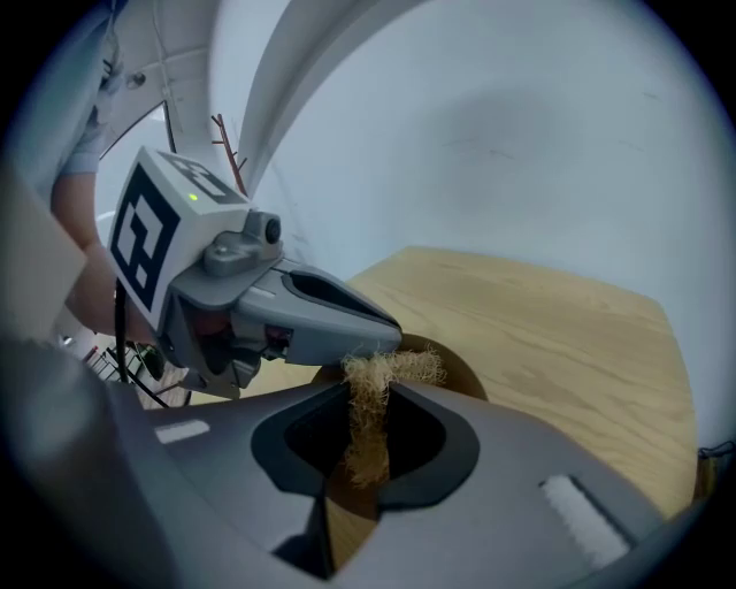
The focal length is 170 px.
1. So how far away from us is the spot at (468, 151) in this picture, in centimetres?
24 cm
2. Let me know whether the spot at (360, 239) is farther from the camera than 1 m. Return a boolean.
false
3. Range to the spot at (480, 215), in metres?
0.30 m
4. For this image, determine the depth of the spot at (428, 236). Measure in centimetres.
42 cm
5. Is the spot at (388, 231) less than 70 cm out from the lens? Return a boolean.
true
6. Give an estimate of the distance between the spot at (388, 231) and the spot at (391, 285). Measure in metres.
0.26 m
